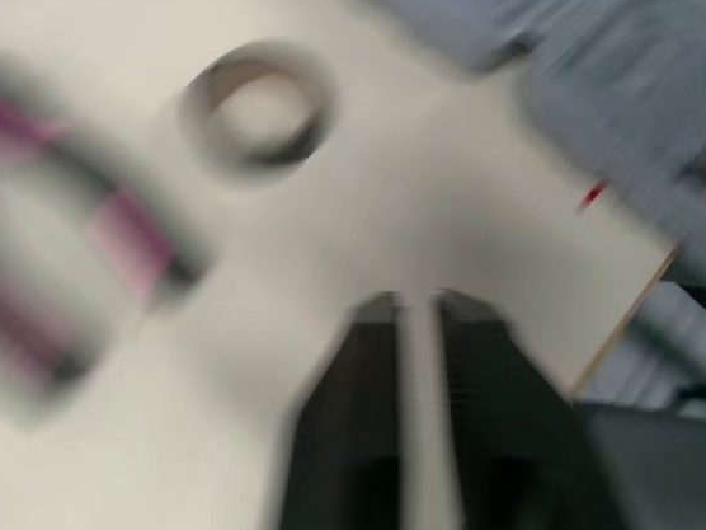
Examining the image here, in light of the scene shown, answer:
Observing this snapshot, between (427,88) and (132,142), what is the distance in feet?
0.33

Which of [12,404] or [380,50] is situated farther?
[380,50]

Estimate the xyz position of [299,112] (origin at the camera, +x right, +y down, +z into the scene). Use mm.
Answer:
(-18, -52, 170)

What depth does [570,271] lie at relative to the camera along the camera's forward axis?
0.511 ft

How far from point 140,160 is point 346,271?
74 mm

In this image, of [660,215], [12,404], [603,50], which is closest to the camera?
[12,404]

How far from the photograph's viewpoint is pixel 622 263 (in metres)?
0.16

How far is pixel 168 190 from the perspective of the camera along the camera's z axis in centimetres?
15.5

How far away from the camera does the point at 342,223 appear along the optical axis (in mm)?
157

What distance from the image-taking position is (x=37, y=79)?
0.548 feet

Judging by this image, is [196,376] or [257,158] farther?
[257,158]

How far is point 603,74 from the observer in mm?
177

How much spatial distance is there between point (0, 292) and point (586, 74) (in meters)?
0.20

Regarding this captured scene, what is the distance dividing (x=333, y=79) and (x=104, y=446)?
13.5 cm

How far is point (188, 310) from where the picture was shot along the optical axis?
0.465ft

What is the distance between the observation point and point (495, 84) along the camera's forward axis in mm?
179

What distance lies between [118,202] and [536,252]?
131 millimetres

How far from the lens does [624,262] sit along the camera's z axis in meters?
0.16

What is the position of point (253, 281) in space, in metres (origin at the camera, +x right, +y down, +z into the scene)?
(-0.029, 0.005, 0.147)

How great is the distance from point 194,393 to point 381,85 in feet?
0.39

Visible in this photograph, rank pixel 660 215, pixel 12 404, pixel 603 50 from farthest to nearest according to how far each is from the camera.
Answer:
pixel 603 50 → pixel 660 215 → pixel 12 404

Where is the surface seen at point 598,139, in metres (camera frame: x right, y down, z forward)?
(0.076, -0.039, 0.151)
